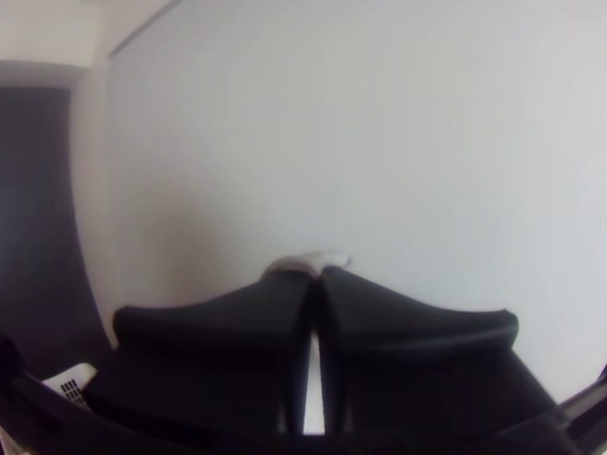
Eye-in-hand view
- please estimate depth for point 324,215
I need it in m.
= 0.558
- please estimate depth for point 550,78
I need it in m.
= 0.310
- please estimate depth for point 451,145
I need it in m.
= 0.425
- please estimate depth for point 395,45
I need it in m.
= 0.426
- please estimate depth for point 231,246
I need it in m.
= 0.689
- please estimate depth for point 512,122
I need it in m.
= 0.366
